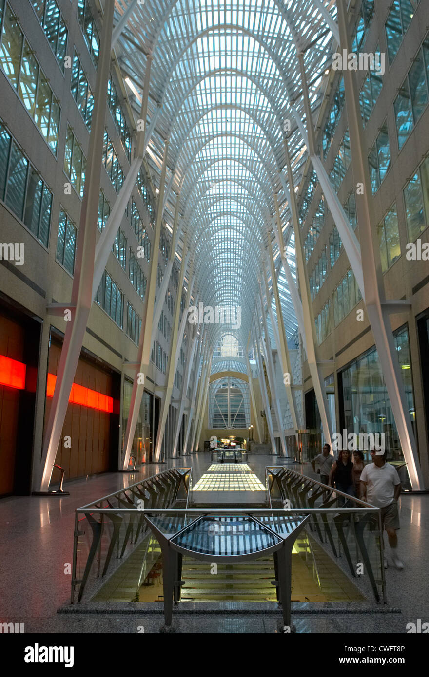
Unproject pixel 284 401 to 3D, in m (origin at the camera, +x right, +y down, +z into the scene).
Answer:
(10.17, 9.11, 75.62)

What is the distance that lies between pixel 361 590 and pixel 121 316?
23637 millimetres

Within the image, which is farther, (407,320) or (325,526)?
(407,320)

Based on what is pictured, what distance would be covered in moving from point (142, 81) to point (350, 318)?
1620 centimetres

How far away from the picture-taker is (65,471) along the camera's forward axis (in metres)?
19.0

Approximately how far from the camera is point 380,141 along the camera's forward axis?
18531 mm

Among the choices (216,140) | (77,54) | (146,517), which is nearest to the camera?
(146,517)

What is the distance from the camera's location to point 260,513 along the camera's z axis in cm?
555

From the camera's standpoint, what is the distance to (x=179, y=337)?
1564 inches

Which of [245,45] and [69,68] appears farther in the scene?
[245,45]

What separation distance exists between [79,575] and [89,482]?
15.3 m

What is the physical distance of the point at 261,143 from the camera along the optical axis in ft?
126

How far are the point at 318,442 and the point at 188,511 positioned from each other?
988 inches

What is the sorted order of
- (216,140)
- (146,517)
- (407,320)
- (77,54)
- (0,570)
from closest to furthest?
1. (146,517)
2. (0,570)
3. (407,320)
4. (77,54)
5. (216,140)

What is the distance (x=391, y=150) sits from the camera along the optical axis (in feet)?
56.1

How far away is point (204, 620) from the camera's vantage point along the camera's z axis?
468 cm

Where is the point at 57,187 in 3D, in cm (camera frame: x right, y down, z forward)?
(-497, -478, 1644)

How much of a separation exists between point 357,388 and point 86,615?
2054 cm

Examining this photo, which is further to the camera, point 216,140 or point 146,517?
point 216,140

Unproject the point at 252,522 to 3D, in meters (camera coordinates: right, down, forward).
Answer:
(0.39, 1.90, 5.37)

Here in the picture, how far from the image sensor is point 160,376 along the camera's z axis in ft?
140

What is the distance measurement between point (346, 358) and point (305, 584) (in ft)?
65.2

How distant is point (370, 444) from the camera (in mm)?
20969
